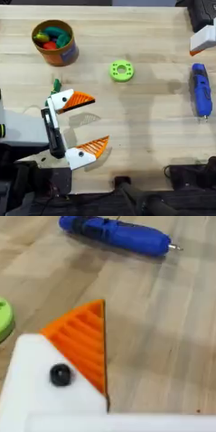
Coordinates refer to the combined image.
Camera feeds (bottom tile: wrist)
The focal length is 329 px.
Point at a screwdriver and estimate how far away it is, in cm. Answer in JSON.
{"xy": [112, 230], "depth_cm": 56.2}
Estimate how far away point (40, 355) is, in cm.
14.0
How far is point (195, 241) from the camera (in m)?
0.623
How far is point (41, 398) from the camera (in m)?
0.121
